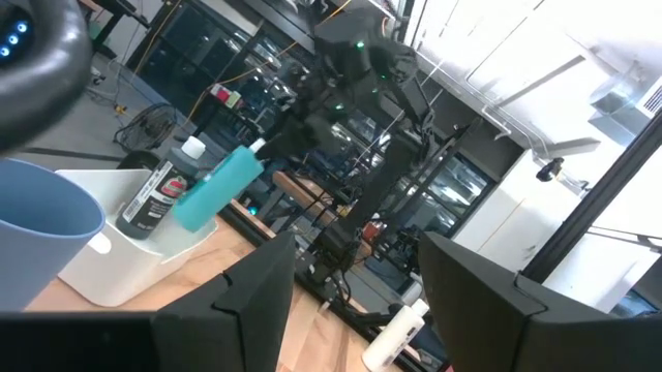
> If the robot turned its wrist camera as little as possible so that the white cap seen at (193, 148) ended up dead centre, would it turn right or left?
left
> Suppose a toy car drives from the white cap seen at (193, 148) straight to the photo's right side. Does it have to cross the middle of the photo?
yes
